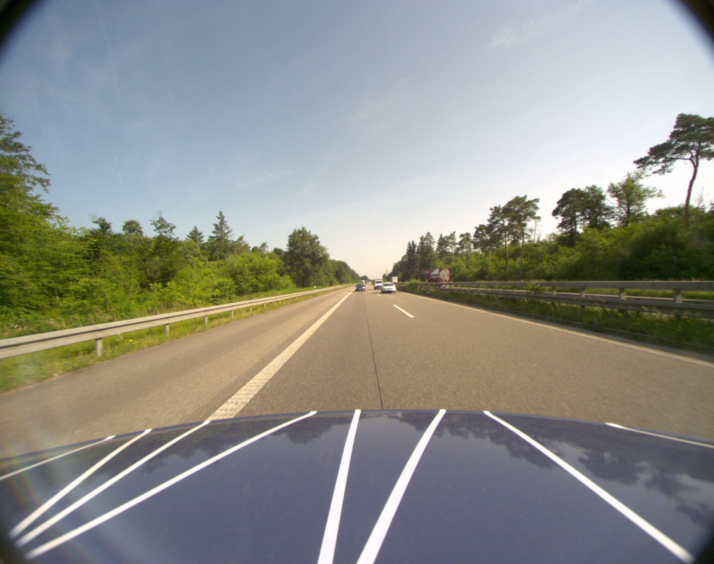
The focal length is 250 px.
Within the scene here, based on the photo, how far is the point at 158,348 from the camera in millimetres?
6856

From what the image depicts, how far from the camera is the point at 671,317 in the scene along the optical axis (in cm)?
605

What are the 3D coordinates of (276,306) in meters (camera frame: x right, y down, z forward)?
(-5.66, 1.49, 17.30)

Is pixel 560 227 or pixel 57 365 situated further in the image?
pixel 560 227

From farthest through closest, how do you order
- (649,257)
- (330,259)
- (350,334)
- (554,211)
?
(330,259)
(554,211)
(649,257)
(350,334)

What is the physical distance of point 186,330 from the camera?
8.55m

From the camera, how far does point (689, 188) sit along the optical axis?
97.9 ft

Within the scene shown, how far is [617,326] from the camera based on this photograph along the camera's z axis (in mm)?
6843

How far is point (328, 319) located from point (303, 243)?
55.9 metres

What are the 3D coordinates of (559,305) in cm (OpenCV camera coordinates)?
(760, 79, 947)

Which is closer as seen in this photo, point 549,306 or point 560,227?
point 549,306

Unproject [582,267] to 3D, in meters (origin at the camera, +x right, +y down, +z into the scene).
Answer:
(33.73, -2.57, 37.73)

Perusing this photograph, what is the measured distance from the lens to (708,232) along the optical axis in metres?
23.1

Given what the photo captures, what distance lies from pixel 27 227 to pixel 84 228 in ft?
58.0

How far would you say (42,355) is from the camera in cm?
462

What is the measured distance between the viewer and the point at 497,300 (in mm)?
12633

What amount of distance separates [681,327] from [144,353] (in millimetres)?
13013

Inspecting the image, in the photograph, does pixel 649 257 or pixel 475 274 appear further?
pixel 475 274

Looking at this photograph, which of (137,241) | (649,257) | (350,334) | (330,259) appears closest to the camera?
(350,334)

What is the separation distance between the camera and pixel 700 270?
987 inches

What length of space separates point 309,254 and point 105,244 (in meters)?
41.9

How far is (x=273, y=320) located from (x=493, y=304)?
1102cm

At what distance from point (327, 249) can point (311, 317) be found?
58.6 m
